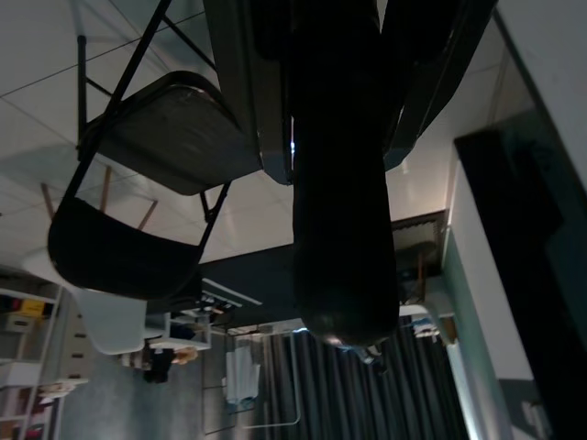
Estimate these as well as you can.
Question: What depth would a depth sensor at the camera report for the point at (178, 262)?
Answer: 38.5 in.

Question: How far apart are the point at (169, 120) and the point at (146, 168) in real space, point to point?
Answer: 7.7 in.

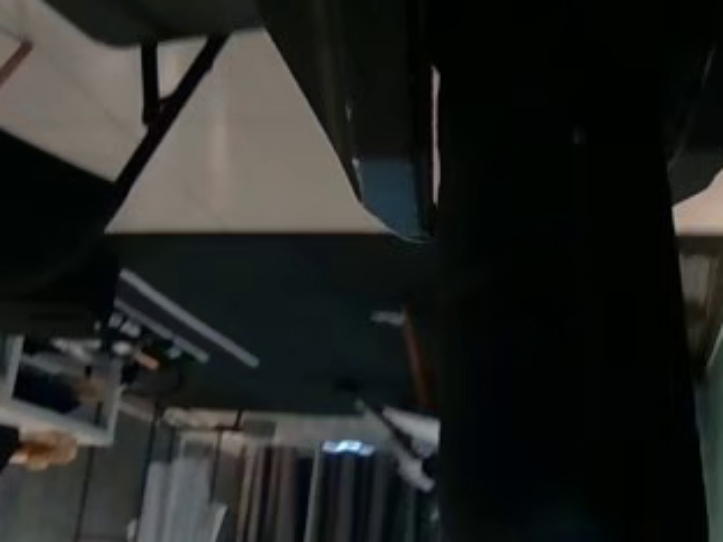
Question: What depth would a depth sensor at the camera report for the point at (198, 19)?
Answer: 40.4 in.

Question: How far apart are the point at (198, 19) and the point at (378, 200) in real space, point to point?
Answer: 38.9 in.

